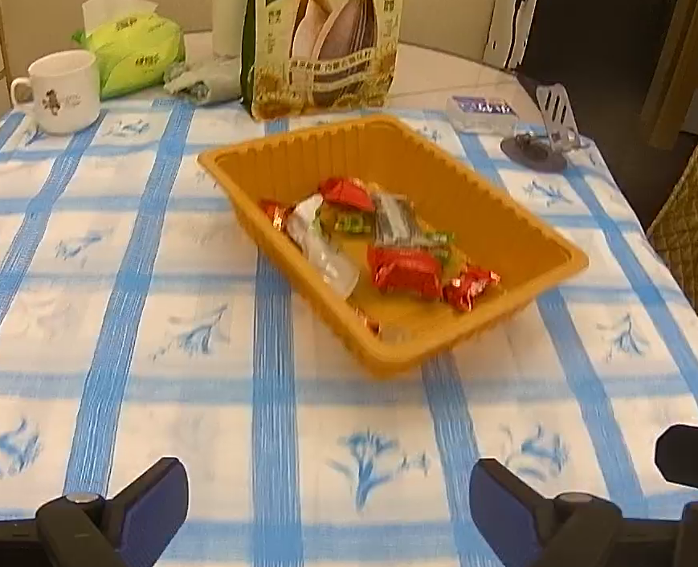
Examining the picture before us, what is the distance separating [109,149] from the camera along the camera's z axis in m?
0.63

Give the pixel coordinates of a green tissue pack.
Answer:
[127, 48]

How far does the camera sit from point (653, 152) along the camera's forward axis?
2.68 m

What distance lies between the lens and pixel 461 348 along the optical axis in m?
0.45

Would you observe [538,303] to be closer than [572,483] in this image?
No

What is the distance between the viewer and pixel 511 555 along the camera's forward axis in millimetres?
107

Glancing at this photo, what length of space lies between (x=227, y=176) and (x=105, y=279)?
0.458 feet

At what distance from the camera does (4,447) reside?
33.8cm

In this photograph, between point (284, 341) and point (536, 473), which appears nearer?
point (536, 473)

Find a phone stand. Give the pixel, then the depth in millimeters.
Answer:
(553, 136), 672 millimeters

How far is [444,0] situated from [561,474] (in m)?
1.23

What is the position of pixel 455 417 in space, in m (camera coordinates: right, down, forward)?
(0.074, 0.092, 0.404)

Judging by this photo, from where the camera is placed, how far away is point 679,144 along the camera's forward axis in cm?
285.4

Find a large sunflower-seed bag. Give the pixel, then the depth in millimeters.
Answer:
[329,19], 649 millimeters

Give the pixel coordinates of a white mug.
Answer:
(63, 91)

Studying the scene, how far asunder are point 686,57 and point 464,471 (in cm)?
285.5

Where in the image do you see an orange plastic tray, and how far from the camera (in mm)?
(537, 233), 479 mm

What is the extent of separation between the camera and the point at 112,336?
42.3 cm

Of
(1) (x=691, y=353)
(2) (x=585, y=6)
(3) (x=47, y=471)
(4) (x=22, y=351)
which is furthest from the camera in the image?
(2) (x=585, y=6)

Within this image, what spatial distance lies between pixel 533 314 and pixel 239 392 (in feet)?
0.84

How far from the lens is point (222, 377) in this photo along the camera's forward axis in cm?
40.8

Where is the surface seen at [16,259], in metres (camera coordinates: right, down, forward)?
(-0.296, -0.025, 0.477)
